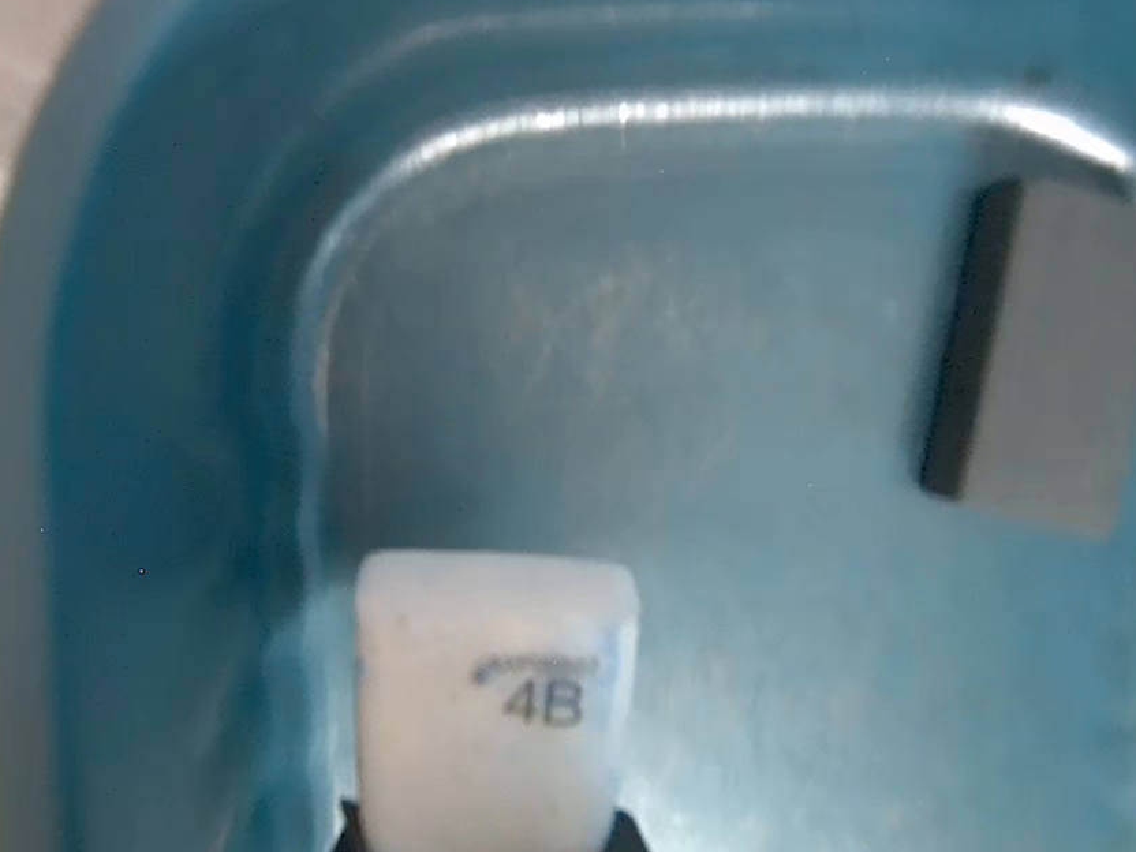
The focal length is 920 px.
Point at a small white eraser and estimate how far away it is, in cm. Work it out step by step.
Pixel: (499, 642)
Edges: (359, 787), (619, 787)
Size in pixels = 619 − 359 = 260 px
Real size ≈ 2.3 cm
Distance = focal length × real size ÷ size in pixels = 920 × 2.3 ÷ 260 = 8.1 cm
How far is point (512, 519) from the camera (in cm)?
12.9
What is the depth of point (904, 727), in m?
0.137
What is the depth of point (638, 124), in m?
0.127
